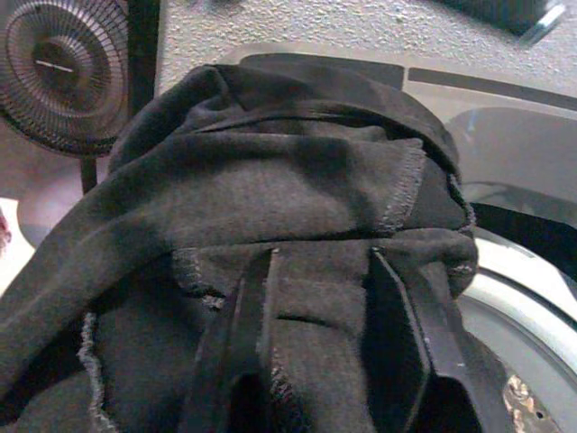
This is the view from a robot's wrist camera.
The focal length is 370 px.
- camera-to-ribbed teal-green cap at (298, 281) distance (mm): Not in the image.
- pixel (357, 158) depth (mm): 120
